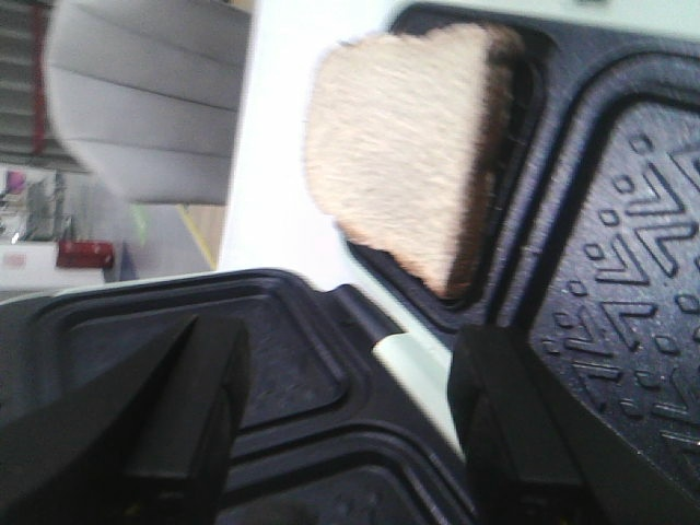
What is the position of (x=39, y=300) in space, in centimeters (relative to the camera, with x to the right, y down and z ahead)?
(-14.8, 2.9, 25.7)

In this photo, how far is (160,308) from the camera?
0.896 feet

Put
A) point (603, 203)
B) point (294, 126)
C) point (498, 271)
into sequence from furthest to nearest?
point (294, 126) → point (498, 271) → point (603, 203)

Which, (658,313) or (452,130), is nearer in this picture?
(658,313)

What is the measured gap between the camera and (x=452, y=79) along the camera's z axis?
0.785 ft

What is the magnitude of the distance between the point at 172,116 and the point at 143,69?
12.0cm

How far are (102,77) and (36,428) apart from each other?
1320mm

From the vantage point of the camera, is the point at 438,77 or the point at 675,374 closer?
the point at 675,374

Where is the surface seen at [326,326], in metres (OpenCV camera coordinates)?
(-0.012, 0.044, 0.267)

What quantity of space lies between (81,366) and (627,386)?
21.1cm

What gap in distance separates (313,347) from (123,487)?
0.181 meters

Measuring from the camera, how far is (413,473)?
0.202 metres

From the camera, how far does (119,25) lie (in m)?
1.138

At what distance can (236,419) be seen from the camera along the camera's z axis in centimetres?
10.7

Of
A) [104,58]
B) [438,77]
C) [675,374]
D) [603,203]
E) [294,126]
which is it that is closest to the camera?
[675,374]

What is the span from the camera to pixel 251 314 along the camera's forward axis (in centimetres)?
27.6

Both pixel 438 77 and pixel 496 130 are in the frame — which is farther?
pixel 438 77

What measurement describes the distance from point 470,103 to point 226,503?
0.180 meters

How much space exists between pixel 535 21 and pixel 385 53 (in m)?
0.091

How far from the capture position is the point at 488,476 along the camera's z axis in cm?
8.5

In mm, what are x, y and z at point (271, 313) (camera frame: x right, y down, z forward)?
(-41, 39, 278)

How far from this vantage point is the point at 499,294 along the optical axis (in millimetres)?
220

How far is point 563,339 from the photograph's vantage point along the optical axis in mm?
196
